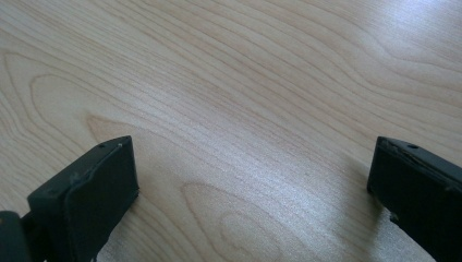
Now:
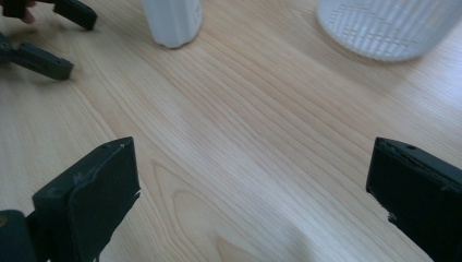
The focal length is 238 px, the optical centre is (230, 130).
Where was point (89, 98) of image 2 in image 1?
out of view
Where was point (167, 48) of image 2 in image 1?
out of view
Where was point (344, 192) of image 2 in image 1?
[252, 47]
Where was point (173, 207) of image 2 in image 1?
[30, 95]
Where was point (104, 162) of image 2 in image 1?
on the gripper
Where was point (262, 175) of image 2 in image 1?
[150, 44]
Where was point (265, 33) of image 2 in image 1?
out of view
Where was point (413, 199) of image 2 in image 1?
on the gripper
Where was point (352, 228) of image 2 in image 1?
[261, 80]
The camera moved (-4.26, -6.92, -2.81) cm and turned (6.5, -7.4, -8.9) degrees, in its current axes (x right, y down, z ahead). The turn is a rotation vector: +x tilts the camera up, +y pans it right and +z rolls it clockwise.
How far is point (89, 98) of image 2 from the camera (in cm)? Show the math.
Match in image 1: out of view, so can't triangulate
Estimated depth ≈ 21.7 cm
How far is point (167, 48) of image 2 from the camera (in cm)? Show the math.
Match in image 1: out of view, so can't triangulate
Estimated depth ≈ 25.2 cm
